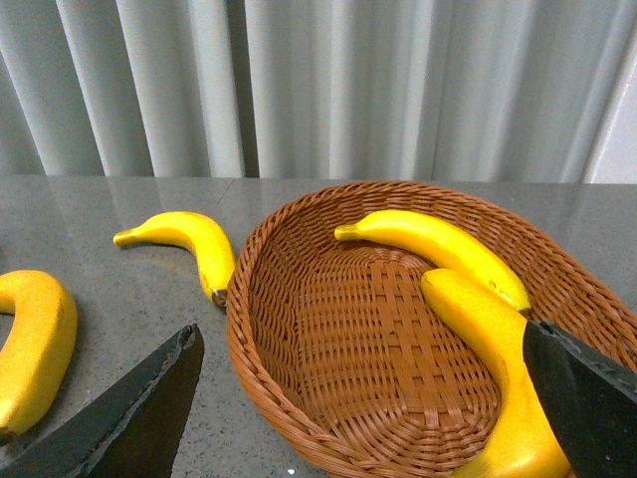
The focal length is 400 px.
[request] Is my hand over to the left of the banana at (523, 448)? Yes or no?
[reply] Yes.
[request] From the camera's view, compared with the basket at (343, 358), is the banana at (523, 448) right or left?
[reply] right
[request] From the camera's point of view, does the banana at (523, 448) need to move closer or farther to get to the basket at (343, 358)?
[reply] farther
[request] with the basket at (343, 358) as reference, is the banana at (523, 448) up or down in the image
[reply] down
